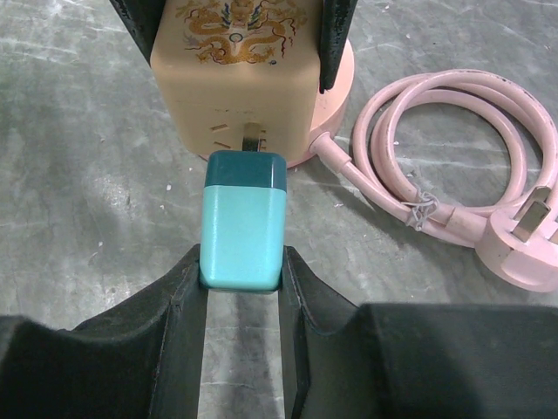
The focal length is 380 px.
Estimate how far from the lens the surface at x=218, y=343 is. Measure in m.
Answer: Approximately 0.172 metres.
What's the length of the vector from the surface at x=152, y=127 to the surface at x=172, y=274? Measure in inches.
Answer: I'd say 5.1 inches.
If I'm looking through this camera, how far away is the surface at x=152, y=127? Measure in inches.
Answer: It's about 8.4 inches away.
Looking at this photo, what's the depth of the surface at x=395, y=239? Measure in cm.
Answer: About 19.2 centimetres.
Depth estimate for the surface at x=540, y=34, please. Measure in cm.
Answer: Roughly 24.1 centimetres.
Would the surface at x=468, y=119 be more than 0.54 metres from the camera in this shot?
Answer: Nope.
